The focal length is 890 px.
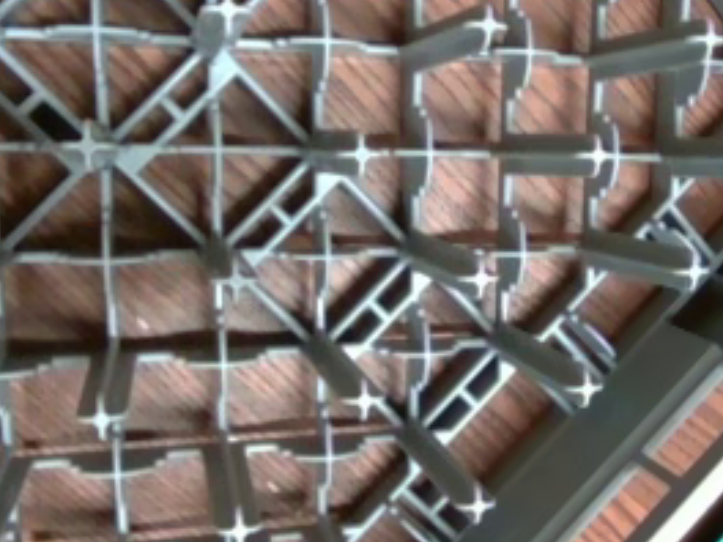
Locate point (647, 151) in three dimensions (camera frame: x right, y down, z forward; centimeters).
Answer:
(11.8, -4.9, 36.0)

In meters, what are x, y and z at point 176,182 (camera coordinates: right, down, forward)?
(-0.065, -0.031, 0.330)

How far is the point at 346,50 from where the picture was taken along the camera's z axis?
335mm

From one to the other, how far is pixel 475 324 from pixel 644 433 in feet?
0.260

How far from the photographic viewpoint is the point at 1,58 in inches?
12.37

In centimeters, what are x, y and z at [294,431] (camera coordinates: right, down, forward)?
(-2.6, 6.4, 35.4)

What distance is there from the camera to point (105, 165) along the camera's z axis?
1.052 ft

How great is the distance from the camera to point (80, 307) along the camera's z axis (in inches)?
13.17

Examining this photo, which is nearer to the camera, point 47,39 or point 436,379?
point 47,39

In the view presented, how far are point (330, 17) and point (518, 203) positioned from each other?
0.102m

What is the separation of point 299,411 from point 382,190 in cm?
9.3

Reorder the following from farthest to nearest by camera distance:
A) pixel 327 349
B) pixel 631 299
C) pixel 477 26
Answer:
pixel 631 299, pixel 327 349, pixel 477 26

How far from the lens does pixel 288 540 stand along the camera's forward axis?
0.358 meters

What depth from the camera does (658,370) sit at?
34.9 centimetres

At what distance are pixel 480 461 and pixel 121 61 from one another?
211mm

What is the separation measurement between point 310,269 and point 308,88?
0.220 ft

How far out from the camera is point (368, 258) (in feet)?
1.131

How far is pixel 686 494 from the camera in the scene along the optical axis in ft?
0.929

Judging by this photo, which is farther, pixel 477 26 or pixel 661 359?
pixel 661 359

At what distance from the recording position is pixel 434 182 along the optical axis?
35.0 centimetres

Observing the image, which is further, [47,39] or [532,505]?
[532,505]

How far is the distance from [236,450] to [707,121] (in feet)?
0.776

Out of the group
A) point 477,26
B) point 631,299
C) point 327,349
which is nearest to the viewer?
point 477,26
